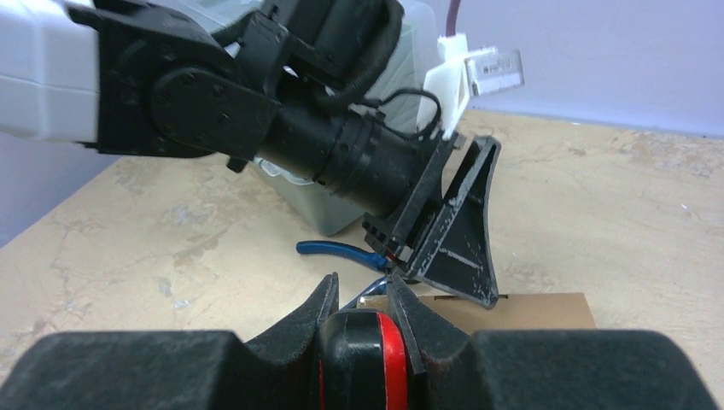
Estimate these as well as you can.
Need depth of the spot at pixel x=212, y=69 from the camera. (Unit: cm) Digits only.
16.7
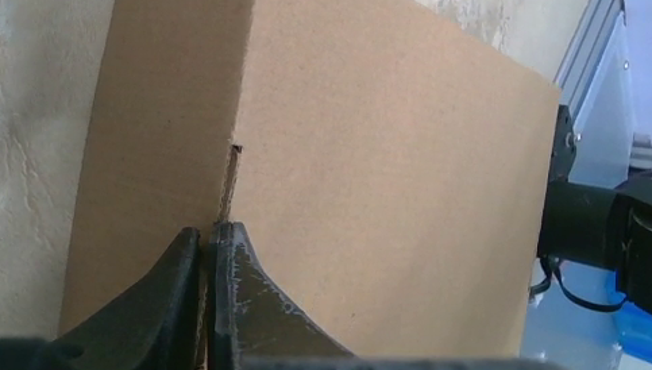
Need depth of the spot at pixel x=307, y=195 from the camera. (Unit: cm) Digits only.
17.2
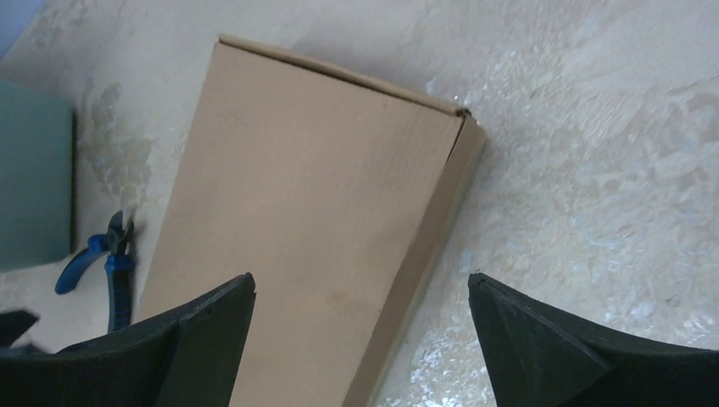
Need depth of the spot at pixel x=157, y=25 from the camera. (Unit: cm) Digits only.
36.9
